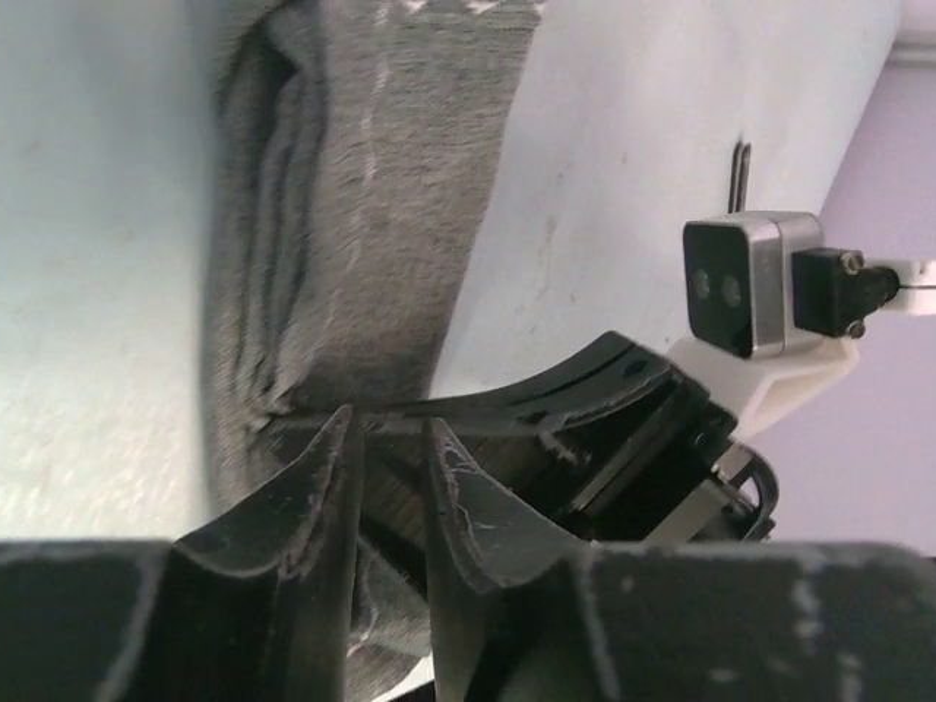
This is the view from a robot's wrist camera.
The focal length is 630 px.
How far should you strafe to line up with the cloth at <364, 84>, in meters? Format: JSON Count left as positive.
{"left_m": 0.005}

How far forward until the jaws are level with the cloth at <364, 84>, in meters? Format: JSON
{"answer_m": 0.057}

